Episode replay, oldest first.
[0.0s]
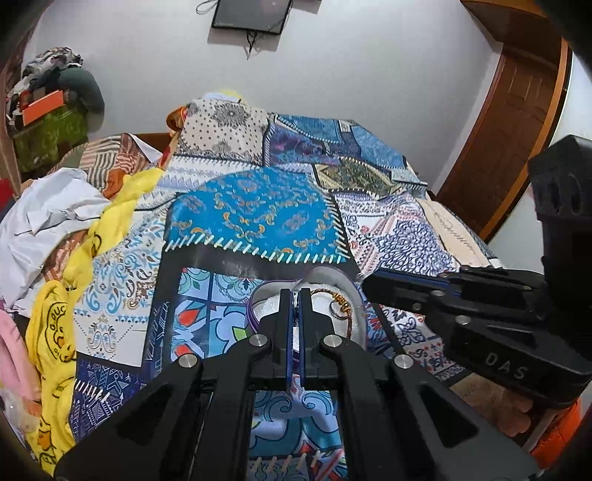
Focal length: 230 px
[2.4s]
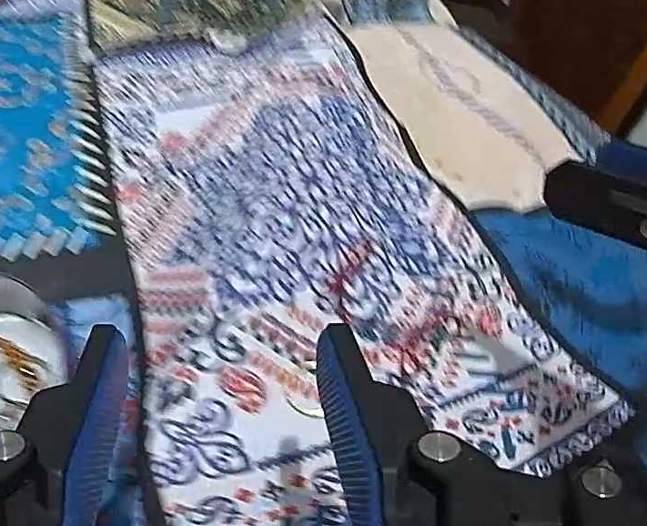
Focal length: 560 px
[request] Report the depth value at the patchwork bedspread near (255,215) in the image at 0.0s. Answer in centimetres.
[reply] 28.3 cm
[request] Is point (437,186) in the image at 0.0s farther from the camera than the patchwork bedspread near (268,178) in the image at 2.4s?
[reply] yes
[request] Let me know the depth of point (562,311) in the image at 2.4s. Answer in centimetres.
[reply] 23.9 cm
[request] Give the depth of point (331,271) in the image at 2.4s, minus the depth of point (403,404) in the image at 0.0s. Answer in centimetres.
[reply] 17.1 cm
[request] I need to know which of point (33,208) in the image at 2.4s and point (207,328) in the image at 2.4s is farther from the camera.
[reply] point (33,208) in the image at 2.4s
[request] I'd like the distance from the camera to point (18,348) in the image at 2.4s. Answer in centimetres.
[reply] 17.5 cm
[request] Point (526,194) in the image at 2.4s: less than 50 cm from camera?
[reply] yes
